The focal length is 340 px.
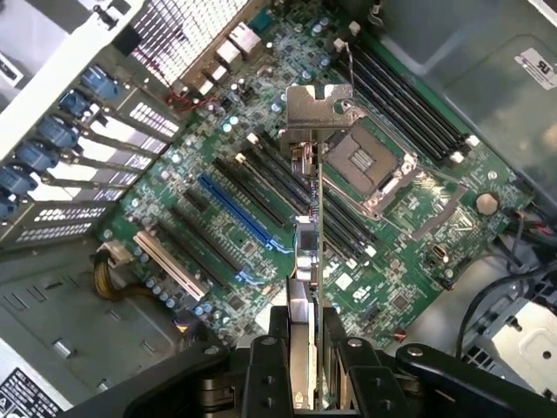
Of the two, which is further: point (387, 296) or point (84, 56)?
point (387, 296)

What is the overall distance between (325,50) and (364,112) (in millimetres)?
69

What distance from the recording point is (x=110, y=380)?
22.2cm

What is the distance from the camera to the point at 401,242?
0.322 metres

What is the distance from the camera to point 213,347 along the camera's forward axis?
0.338 feet

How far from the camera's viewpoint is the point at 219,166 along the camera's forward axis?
31.6cm

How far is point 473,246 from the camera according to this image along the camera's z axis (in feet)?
1.048

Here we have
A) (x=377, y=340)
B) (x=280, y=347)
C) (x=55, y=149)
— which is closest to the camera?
(x=280, y=347)

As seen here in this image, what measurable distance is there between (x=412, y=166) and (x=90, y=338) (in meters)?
0.296

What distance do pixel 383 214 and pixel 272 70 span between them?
0.171 m

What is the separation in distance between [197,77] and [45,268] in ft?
0.660

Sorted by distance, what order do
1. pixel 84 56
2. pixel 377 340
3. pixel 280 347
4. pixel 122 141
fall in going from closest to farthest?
pixel 280 347
pixel 84 56
pixel 122 141
pixel 377 340

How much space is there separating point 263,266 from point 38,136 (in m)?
0.204

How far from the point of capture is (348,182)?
32.0 centimetres

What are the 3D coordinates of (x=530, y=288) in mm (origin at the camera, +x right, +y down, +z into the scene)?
(236, 71, 317)

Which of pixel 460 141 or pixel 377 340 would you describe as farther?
pixel 377 340

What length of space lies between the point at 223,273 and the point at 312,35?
9.51 inches

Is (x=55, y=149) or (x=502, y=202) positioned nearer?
(x=55, y=149)

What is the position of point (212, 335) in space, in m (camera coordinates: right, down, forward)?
(-0.062, 0.117, 0.324)

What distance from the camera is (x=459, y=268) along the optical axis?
1.040 ft

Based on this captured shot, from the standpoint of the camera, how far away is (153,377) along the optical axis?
0.284ft

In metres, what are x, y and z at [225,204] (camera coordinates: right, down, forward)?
(-0.048, -0.008, 0.319)

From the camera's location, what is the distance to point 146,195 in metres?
0.332
